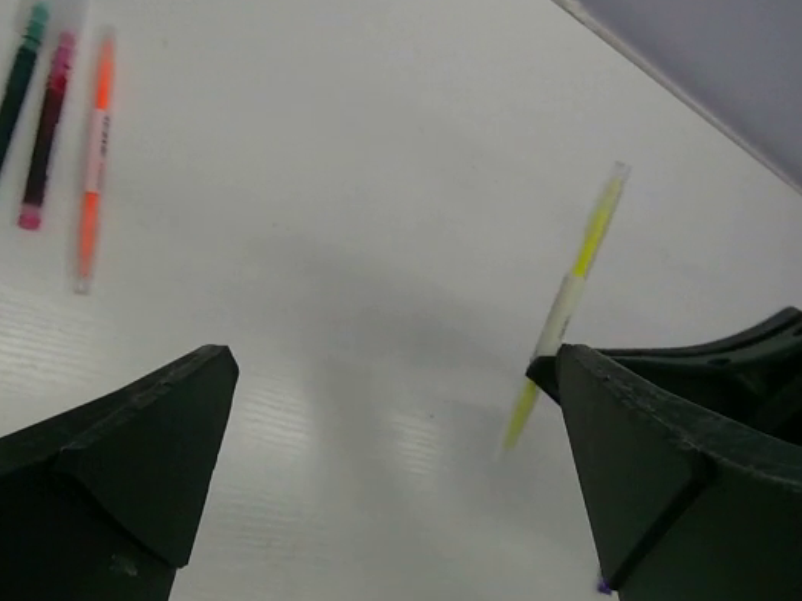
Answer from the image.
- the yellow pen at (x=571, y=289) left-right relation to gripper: right
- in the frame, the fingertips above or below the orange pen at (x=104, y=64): below
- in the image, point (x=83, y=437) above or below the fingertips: below
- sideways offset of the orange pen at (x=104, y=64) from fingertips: 169 millimetres to the left
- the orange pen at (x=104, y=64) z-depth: 333 millimetres
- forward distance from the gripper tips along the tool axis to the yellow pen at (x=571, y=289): 92 millimetres
